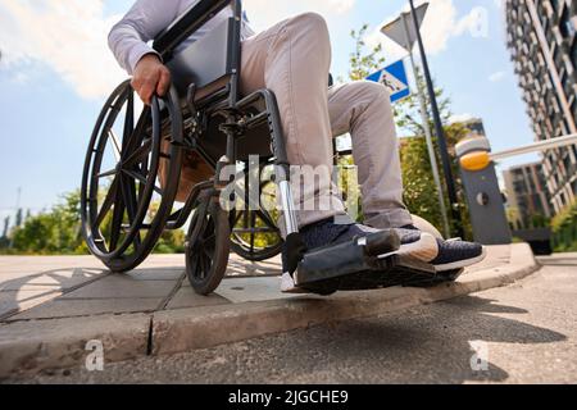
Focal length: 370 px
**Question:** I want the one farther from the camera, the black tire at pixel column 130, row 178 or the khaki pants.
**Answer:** black tire

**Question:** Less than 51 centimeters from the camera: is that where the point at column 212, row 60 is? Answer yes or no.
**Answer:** No.

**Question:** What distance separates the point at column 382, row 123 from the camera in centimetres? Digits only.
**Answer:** 92.8

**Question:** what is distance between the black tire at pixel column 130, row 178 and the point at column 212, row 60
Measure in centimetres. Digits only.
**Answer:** 53.7

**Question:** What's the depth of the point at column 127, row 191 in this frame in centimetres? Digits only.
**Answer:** 117.2

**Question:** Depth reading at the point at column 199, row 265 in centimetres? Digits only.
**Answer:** 87.3

